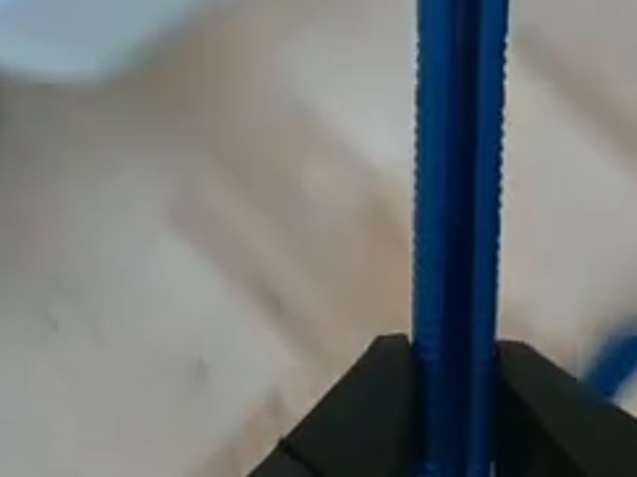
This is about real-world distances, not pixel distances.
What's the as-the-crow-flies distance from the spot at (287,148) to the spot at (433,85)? Around 11.2 cm.
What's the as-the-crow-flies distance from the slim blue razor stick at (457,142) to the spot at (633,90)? Around 12.6 cm.
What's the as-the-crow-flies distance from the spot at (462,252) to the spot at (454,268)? Around 0.2 cm.
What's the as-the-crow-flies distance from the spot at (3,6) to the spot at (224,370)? Around 9.9 cm.
